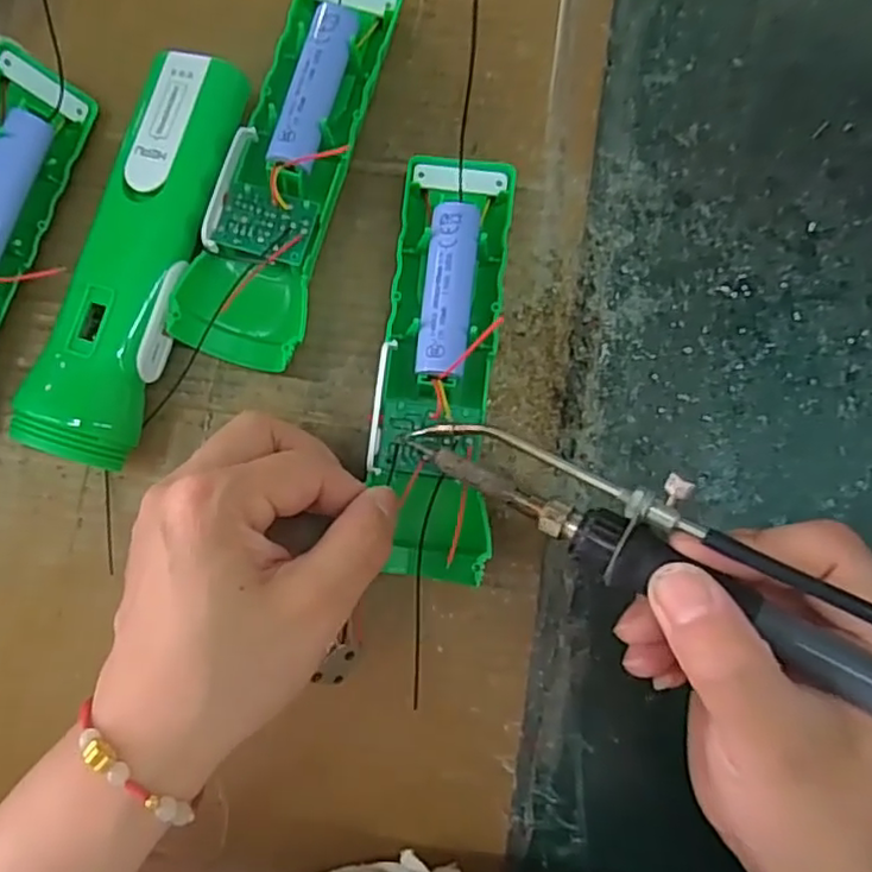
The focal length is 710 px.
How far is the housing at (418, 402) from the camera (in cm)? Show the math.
Endpoints: (453, 159), (423, 577)
True size: about 15.3 cm
Size in the image = sqrt((453 - 423)^2 + (577 - 159)^2) = 419 px
Distance from the camera = focal length * true size / size in the image = 710 * 15.3 / 419 = 25.9 cm
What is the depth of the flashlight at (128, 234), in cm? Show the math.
Endpoints: (208, 56), (64, 460)
True size: about 16.7 cm
Size in the image = sqrt((208 - 64)^2 + (460 - 56)^2) = 429 px
Distance from the camera = focal length * true size / size in the image = 710 * 16.7 / 429 = 27.6 cm
